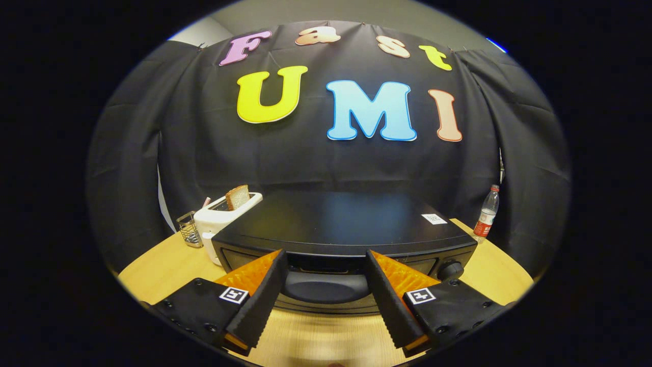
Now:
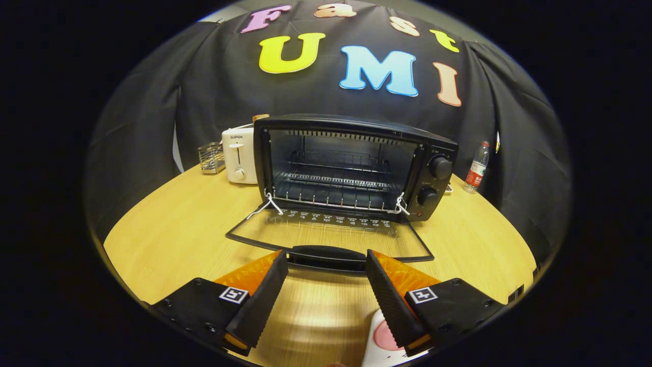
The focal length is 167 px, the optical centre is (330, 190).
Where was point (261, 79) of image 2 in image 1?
[241, 130]
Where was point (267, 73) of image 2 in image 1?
[246, 122]
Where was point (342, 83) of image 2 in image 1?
[330, 134]
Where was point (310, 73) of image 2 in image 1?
[294, 121]
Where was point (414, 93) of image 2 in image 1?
[412, 135]
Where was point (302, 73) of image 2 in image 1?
[284, 122]
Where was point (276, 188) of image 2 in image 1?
hidden
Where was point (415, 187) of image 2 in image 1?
hidden
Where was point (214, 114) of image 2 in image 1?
[196, 170]
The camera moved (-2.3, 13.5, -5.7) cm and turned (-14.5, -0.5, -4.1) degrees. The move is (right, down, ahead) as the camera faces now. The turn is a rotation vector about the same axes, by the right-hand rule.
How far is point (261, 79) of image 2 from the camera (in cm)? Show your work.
Match in image 1: (241, 130)
Lens distortion: too large to triangulate
Depth by eye ≈ 53.3 cm
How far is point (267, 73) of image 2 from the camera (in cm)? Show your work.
Match in image 1: (246, 122)
Lens distortion: too large to triangulate
Depth by eye ≈ 51.9 cm
